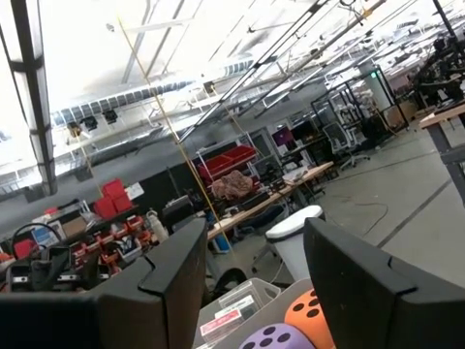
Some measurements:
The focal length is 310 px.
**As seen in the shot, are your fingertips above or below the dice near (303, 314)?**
In the shot, the fingertips are above the dice near (303, 314).

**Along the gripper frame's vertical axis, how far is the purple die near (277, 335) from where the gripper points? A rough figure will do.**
Target offset 25 cm down.

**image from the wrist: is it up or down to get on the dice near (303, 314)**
Needs to go down.

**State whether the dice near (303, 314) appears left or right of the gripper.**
Right, no doubt.

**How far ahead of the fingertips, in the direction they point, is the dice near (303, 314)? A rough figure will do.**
20 cm or so.

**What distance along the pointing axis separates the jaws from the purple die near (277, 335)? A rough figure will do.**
18 cm along the approach axis.

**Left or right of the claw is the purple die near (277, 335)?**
It's right for the purple die near (277, 335).

